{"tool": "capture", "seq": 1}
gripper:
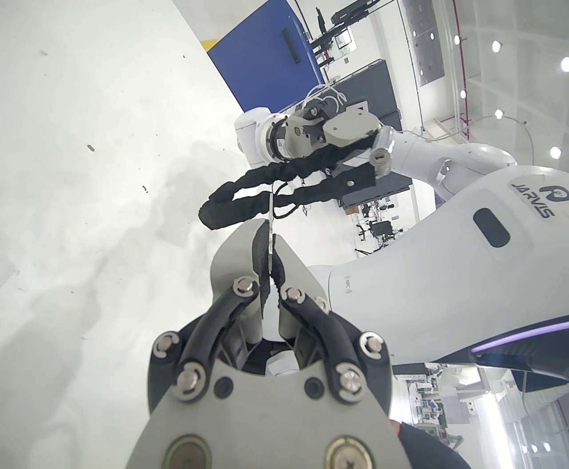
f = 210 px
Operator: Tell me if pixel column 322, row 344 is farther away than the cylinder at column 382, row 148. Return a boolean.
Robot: False
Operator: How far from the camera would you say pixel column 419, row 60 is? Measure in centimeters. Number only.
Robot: 494.8
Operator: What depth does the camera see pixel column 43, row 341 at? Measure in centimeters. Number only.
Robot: 17.9
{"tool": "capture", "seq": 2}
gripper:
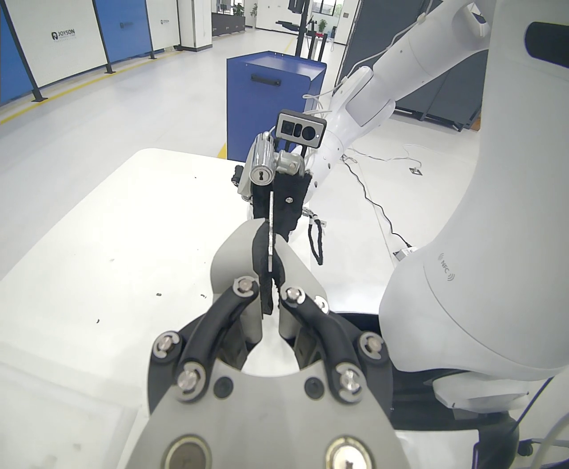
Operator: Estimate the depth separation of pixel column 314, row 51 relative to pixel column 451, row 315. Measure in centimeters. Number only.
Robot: 336.1
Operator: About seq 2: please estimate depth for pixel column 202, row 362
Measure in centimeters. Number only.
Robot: 6.3
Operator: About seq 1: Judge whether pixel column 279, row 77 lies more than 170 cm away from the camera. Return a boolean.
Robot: False
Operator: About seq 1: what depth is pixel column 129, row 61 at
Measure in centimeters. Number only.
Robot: 35.1
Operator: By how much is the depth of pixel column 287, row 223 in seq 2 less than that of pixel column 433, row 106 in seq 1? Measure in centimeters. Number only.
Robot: 530.8
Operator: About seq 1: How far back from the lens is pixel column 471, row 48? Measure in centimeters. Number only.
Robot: 432.4
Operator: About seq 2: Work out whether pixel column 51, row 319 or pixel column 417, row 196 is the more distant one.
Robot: pixel column 417, row 196
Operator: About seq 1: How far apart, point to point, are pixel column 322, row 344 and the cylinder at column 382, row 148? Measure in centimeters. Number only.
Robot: 19.2
